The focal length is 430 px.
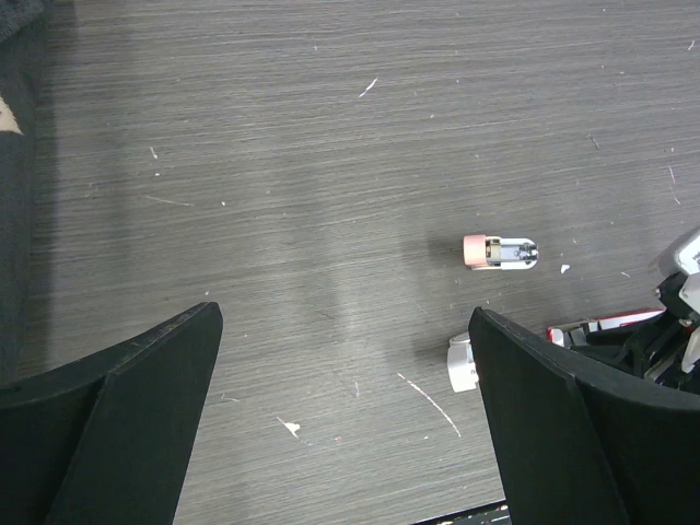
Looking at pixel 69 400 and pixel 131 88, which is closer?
pixel 69 400

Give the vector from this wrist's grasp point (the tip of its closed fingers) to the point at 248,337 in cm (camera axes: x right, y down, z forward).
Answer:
(-7.9, 4.2, 19.3)

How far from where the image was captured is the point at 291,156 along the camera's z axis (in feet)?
1.17

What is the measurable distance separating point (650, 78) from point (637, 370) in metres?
0.32

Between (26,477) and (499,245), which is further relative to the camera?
(499,245)

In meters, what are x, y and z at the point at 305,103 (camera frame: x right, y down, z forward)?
(-0.038, -0.136, 0.362)

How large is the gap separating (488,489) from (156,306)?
0.32 meters

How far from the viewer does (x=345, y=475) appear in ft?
1.15

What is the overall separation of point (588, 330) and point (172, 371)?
383 millimetres

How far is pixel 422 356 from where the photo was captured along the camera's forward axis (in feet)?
1.20

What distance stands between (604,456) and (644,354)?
238 millimetres

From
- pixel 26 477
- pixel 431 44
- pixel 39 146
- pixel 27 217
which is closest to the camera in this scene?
pixel 26 477

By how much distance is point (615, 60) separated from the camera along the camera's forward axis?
0.42 metres

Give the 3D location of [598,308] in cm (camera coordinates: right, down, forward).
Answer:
(23.2, 4.2, 39.7)

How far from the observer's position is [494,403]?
12.3cm

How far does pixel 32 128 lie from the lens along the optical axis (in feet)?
1.04

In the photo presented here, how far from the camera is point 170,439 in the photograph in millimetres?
108

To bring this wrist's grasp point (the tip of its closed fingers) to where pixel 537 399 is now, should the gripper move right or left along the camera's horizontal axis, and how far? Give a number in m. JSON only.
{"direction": "right", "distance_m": 0.044}

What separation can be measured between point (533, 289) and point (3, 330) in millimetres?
408

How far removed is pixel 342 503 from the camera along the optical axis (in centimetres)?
34.8

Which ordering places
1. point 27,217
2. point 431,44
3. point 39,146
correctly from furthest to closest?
point 431,44 > point 39,146 > point 27,217

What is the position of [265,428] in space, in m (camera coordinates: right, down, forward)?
(-0.068, 0.131, 0.341)

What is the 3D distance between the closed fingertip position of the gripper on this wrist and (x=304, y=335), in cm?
20.8

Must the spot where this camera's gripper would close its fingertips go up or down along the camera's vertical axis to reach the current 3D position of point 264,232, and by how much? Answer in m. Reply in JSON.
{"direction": "up", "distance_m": 0.043}

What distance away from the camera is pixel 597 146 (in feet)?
1.34

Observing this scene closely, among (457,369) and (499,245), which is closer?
(457,369)

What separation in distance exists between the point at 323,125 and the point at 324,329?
17.2 cm
